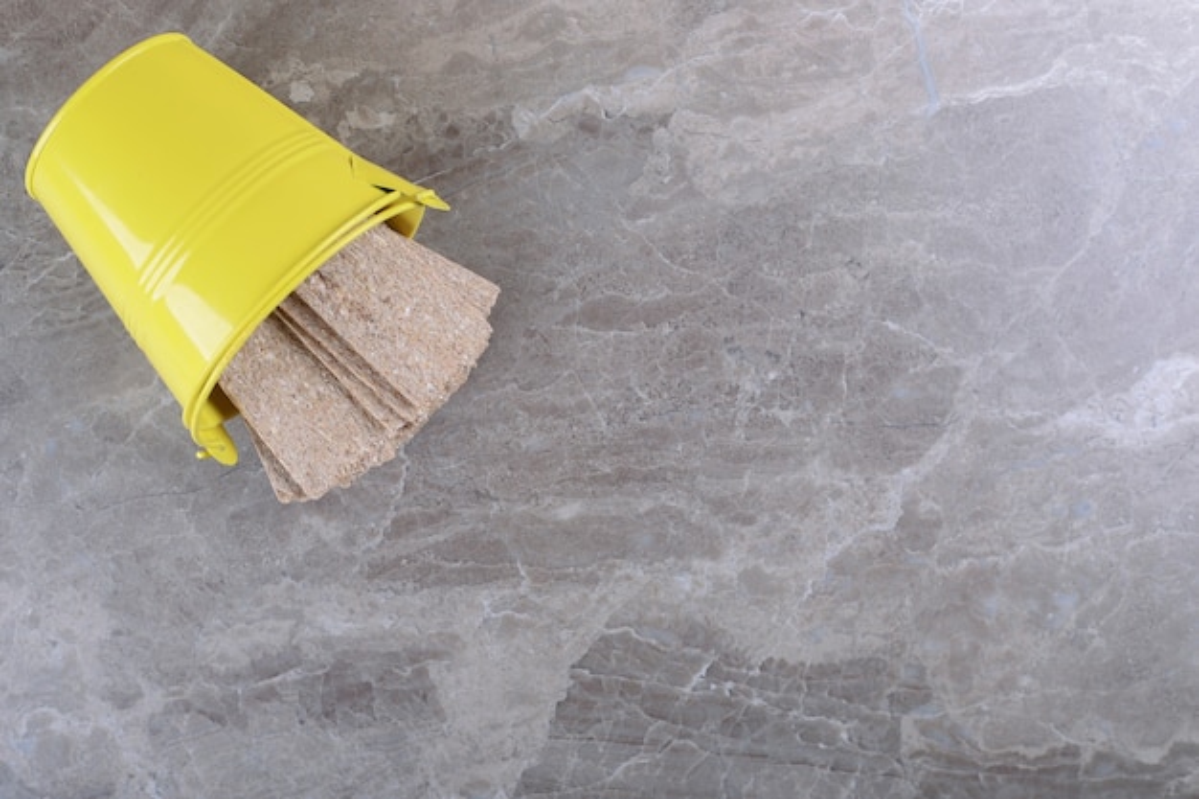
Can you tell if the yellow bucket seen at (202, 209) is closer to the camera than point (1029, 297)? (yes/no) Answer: Yes
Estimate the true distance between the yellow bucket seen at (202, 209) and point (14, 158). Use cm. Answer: 20.5 cm
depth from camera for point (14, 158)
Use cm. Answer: 86.5 cm
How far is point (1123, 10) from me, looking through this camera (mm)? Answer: 847 mm
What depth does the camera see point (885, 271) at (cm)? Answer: 85.9 cm
